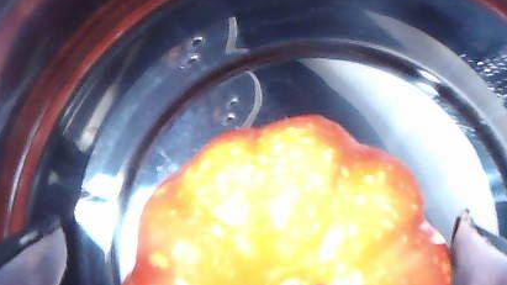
> Relative to the gripper, how far over to the left or right is the pumpkin (meters)? Tell me briefly.
Best guess: 0.006m right.
